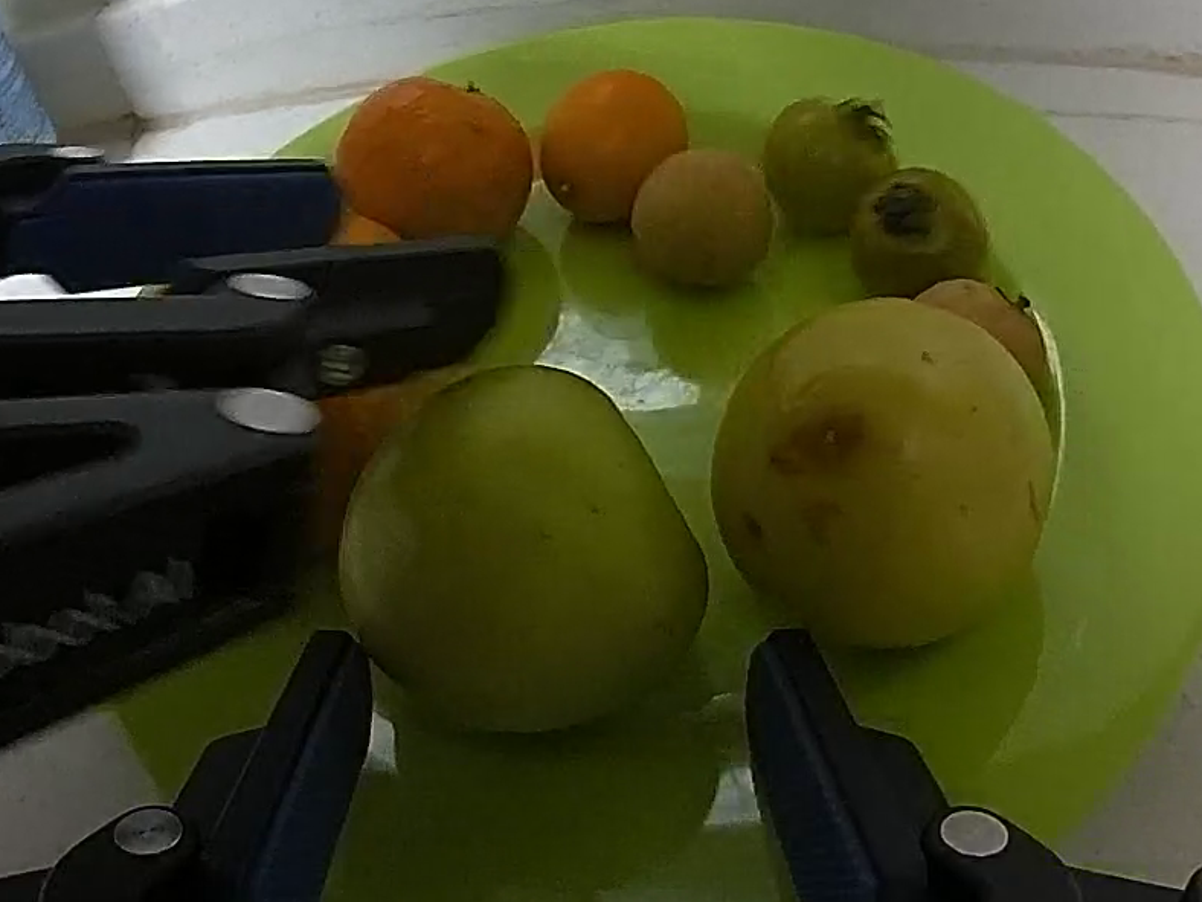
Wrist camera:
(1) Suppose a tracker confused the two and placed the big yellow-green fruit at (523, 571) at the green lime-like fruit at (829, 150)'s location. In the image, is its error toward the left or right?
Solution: Right.
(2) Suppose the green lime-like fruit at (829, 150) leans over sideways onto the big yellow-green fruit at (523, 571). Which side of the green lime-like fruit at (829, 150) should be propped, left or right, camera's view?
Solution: Left.
